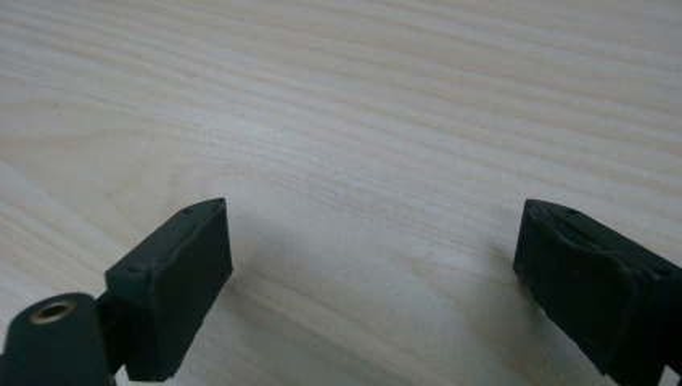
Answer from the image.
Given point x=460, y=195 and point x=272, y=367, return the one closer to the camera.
point x=272, y=367
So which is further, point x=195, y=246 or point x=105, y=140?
point x=105, y=140
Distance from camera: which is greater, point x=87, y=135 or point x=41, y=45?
point x=41, y=45
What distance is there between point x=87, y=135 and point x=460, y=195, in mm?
140
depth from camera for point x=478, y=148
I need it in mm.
122
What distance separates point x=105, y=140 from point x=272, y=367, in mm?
105
